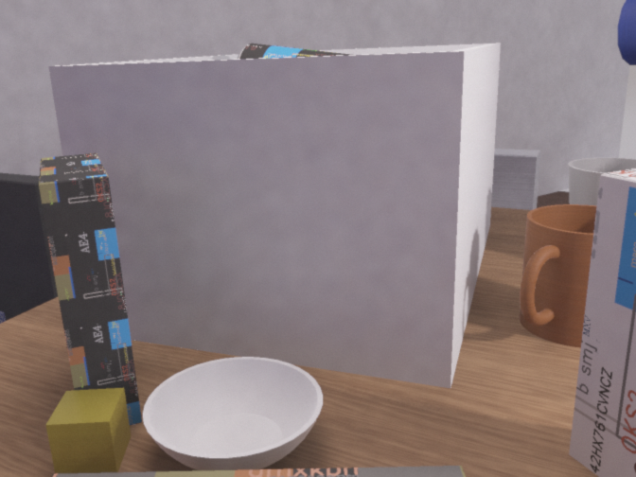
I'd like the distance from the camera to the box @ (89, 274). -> Roughly 34.8 cm
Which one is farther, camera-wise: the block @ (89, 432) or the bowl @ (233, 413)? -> The bowl
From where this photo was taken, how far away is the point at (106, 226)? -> Roughly 34.4 cm
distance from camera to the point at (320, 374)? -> Roughly 43.9 cm
